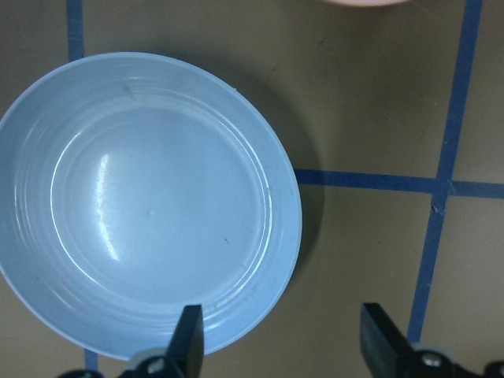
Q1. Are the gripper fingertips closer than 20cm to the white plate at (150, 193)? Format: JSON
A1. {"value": true}

